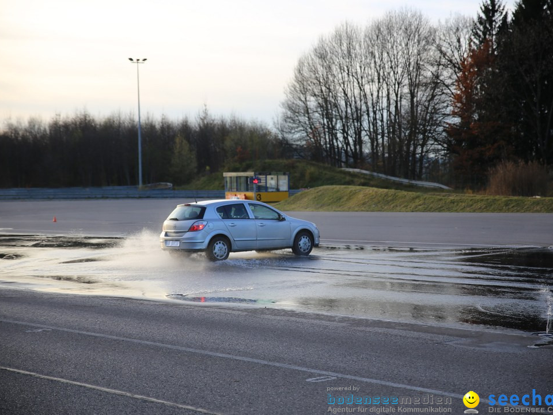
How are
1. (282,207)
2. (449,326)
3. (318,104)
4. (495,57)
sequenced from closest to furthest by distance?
(449,326) < (282,207) < (495,57) < (318,104)

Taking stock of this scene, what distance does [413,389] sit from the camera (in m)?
5.74

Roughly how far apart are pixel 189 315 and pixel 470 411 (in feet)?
17.1

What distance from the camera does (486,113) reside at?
178ft

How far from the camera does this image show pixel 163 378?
6224 millimetres

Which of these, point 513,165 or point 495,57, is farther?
point 495,57

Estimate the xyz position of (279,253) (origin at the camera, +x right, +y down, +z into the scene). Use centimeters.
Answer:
(7, 132, 1805)

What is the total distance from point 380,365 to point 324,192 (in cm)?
3792

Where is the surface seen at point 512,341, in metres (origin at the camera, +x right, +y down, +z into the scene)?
(2.83, 1.61, 7.58)

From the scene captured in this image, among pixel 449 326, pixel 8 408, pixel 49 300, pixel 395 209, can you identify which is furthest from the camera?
pixel 395 209

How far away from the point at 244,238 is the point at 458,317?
333 inches

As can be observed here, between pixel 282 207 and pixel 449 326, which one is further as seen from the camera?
pixel 282 207

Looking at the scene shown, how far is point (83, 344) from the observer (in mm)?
7714

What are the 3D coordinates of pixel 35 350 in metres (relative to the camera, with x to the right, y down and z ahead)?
(-2.80, 1.66, 7.43)

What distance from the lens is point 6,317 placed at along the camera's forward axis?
9.51 meters

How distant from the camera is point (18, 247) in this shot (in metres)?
21.2

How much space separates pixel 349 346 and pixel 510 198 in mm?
27574

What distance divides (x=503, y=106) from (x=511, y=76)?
106 inches

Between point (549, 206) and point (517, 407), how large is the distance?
27.7 m

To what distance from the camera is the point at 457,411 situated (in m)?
5.19

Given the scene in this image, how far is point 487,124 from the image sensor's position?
56.1 metres

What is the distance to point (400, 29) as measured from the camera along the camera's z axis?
7037 centimetres
